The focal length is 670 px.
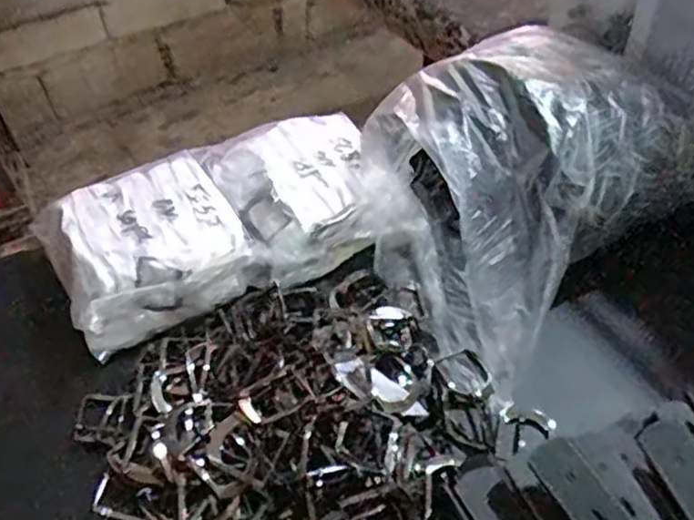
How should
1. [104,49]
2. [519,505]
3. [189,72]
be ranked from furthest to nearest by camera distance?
[189,72] → [104,49] → [519,505]

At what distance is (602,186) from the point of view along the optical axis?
0.580 meters

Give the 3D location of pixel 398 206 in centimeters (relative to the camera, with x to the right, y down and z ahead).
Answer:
(5.1, -5.4, 66.7)

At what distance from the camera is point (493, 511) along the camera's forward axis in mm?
462

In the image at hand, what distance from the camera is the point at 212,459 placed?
1.657ft

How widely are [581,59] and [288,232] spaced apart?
0.316 m

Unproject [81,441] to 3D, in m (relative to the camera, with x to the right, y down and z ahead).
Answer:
(-0.222, 0.151, 0.549)

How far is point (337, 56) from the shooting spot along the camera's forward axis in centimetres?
227.4

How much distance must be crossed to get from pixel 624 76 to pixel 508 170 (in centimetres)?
15.2

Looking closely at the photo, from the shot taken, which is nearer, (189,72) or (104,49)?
(104,49)

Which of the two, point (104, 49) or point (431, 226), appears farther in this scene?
point (104, 49)

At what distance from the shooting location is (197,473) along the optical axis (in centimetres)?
50.8

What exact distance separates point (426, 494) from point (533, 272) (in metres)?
0.211

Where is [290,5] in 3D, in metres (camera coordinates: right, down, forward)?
(-0.206, -0.914, 2.377)

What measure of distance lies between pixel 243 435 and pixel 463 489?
0.167 m

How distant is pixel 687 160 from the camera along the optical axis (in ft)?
2.080

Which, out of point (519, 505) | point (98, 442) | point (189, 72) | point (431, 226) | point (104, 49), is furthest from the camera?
point (189, 72)

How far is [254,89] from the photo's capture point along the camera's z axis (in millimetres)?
2280

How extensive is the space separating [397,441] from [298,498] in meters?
0.088

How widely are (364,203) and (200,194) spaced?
0.160 meters

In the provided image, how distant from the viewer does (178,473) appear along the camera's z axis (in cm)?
50.0

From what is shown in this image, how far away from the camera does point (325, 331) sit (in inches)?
23.01

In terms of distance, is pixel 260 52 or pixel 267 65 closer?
pixel 267 65
